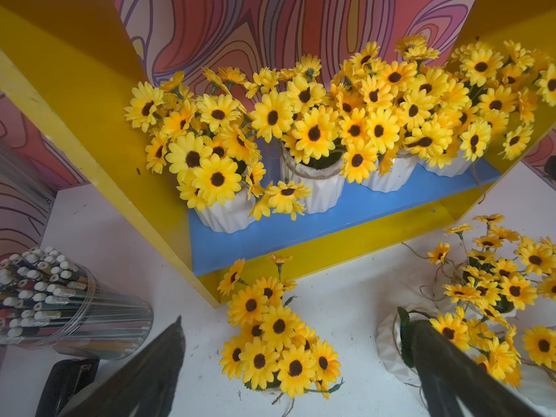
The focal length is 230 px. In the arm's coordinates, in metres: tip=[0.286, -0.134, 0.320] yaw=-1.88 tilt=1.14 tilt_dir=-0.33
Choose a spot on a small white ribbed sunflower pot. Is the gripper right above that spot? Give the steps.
Small white ribbed sunflower pot: pixel (459, 168)
Going straight down, the gripper lands at: (289, 374)
Error right in the image ~ 0.258 m
Error up in the image ~ 0.247 m
Image right, in the arm's axes = (cos(yaw), sin(yaw)) = (cos(-1.88), sin(-1.88)) = (-0.304, -0.953)
Image up, in the arm's axes = (-sin(yaw), cos(yaw)) = (0.953, -0.304)
Move = error right * image right + error up * image up = 0.258 * (-0.304, -0.953) + 0.247 * (0.953, -0.304) = (0.157, -0.321) m
Goal = tip + move = (0.286, -0.134) + (0.157, -0.321) = (0.443, -0.455) m
Distance to move = sqrt(0.157**2 + (-0.321)**2) = 0.357 m
Lined up (within 0.02 m)? 0.357 >= 0.02, so no
